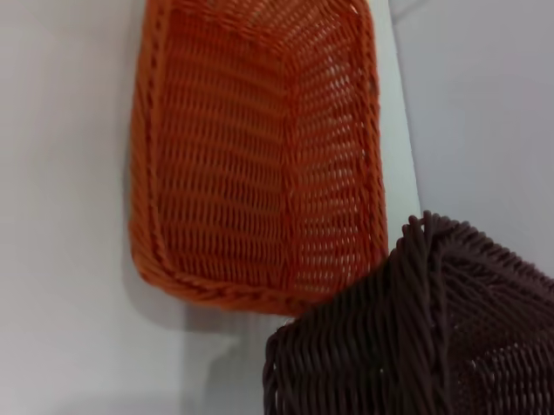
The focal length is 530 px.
[INFO] point (58, 207) or the orange basket at (251, 154) nearer camera: point (58, 207)
[INFO] depth offset point (282, 279) relative to point (64, 285): 4 inches
[INFO] viewer distance to point (35, 292): 13 inches
[INFO] depth at point (90, 58): 15 inches
[INFO] depth order point (406, 28) vs point (211, 370) - farther: point (406, 28)
